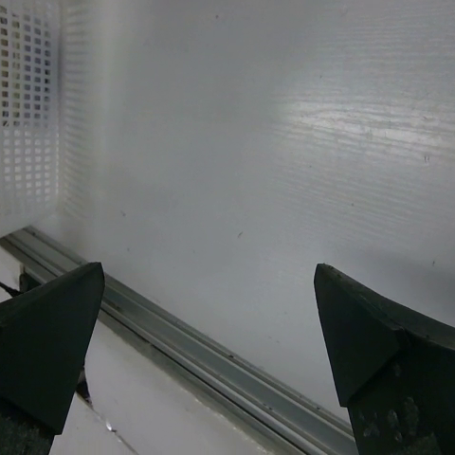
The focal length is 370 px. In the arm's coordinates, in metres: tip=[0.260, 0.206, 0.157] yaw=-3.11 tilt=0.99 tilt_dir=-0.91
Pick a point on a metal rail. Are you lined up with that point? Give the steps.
Metal rail: pixel (300, 427)
Going straight down, the gripper lands at: (348, 234)
Gap right in the picture ≈ -0.034 m
Gap up in the picture ≈ -0.164 m
Picture right, in the arm's axes = (cos(yaw), sin(yaw)) = (cos(-3.11), sin(-3.11)) = (-1.000, -0.032)
Picture up, in the arm's axes = (-sin(yaw), cos(yaw)) = (0.032, -1.000)
Move = gap right × picture right + gap up × picture up = -0.034 × (-1.000, -0.032) + (-0.164) × (0.032, -1.000) = (0.029, 0.165) m
New position = tip + move = (0.260, 0.206) + (0.029, 0.165) = (0.289, 0.371) m
Length of the move = √(0.029² + 0.165²) = 0.168 m
Lined up (within 0.02 m)? 0.168 ≥ 0.02, so no
